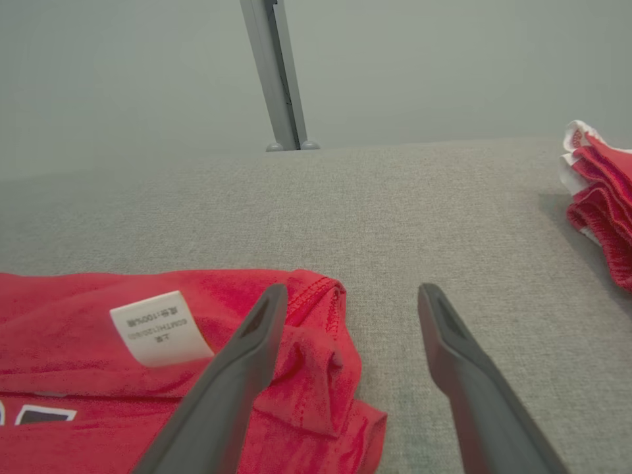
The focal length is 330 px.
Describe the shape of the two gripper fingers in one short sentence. They are long and narrow, tapering toward rounded tips.
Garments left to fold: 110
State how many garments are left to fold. 110 garments
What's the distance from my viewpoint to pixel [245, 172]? Looks like 33.2 centimetres.
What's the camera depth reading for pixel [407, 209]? I'd say 23.8 centimetres.
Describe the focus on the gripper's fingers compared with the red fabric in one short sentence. The gripper's fingers look blurrier than the red fabric.
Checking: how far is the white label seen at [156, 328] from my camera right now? Roughly 11.7 centimetres.
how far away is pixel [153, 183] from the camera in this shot Maybe 33.9 centimetres.
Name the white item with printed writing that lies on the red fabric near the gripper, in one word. Label
